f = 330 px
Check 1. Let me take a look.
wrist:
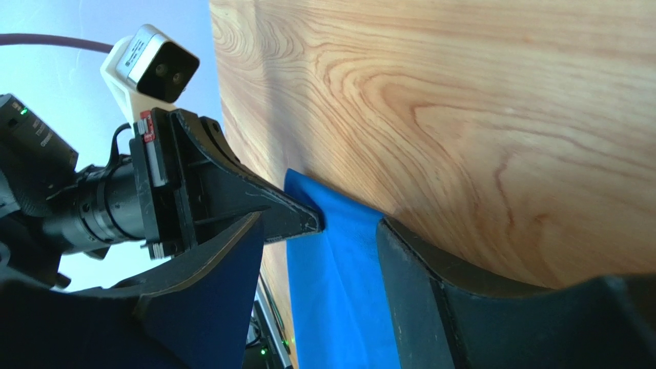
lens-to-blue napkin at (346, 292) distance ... 20.3 cm.
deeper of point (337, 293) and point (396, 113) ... Point (337, 293).
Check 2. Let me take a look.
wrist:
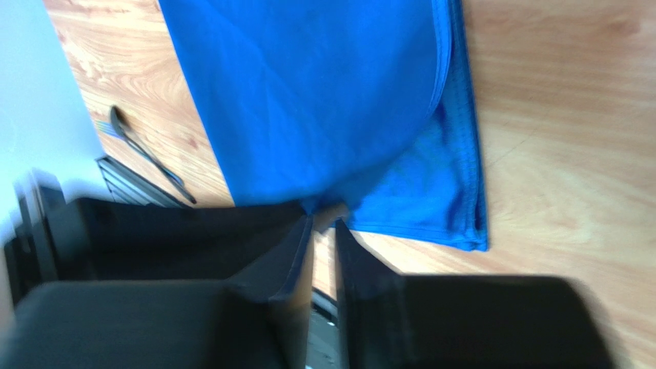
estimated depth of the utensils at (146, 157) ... 49.3 cm.
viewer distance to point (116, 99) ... 47.9 cm.
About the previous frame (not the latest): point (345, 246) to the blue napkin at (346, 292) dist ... 3.2 cm.
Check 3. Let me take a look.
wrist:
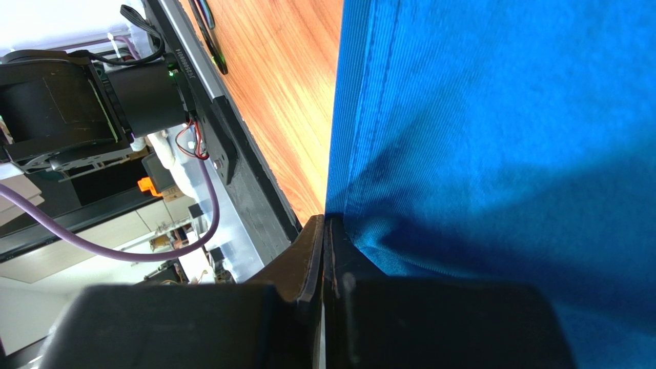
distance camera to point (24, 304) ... 319.5 cm.
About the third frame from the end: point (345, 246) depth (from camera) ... 19.3 cm.
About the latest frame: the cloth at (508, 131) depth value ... 8.2 cm.
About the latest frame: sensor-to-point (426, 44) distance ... 8.9 cm.
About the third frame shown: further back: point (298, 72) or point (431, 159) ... Point (298, 72).
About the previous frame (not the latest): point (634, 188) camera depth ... 14.3 cm.
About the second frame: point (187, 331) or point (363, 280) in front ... Point (187, 331).
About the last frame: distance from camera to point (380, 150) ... 12.0 cm.
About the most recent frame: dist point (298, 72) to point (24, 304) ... 438.7 cm.
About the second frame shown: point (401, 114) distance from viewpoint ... 19.6 cm.
